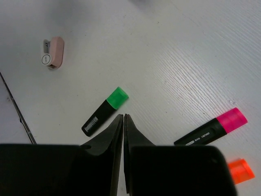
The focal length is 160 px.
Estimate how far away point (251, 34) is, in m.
0.244
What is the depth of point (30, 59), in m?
0.368
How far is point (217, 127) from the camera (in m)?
0.227
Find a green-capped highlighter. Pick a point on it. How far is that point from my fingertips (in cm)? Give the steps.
Where the fingertips would meet: at (123, 118), depth: about 14.9 cm
Green-capped highlighter: at (105, 111), depth: about 28.1 cm
Forward = object depth - fingertip depth = 28.1 - 14.9 = 13.2 cm
Right of the fingertips: about -3.8 cm
Down from the fingertips: about 0.2 cm
Straight-line distance = sqrt(forward^2 + right^2 + down^2) = sqrt(13.2^2 + (-3.8)^2 + 0.2^2) = 13.7 cm
